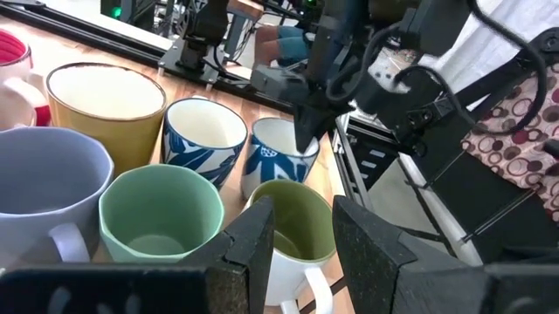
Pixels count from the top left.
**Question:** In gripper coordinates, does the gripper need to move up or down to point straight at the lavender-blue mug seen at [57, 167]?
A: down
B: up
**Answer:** A

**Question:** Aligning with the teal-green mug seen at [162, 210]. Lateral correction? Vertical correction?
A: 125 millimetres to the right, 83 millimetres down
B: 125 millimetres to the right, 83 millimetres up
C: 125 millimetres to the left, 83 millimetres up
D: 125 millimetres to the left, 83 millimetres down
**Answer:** D

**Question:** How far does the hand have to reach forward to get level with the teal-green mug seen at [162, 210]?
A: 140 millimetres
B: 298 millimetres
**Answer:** A

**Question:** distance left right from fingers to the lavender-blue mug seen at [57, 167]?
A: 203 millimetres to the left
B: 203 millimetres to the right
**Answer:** A

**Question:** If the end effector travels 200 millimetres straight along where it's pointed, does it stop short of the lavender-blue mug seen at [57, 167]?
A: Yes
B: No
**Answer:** B

